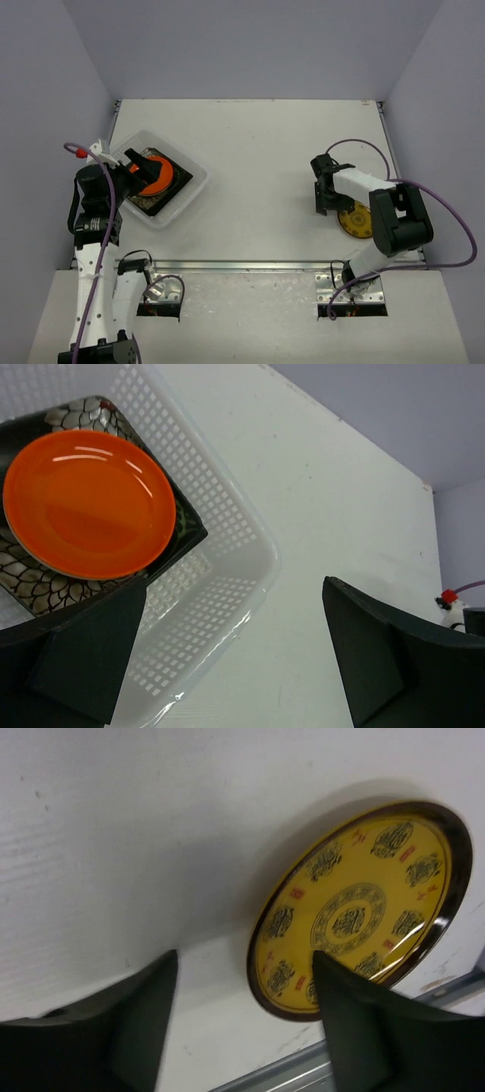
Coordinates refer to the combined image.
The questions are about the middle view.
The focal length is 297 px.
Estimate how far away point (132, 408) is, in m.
0.34
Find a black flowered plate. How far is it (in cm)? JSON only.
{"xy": [26, 580], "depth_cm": 24.9}
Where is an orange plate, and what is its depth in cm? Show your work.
Position in the image: (89, 504)
Endpoints: (89, 430), (89, 579)
Apparent size = 579 - 430 = 149 px
Physical size ≈ 14.2 cm
Distance from the camera = focal length × physical size / apparent size = 297 × 14.2 / 149 = 28.3 cm
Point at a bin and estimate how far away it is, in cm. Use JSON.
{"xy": [246, 591], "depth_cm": 34.0}
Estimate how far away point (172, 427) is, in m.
0.33
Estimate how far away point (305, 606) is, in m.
0.51
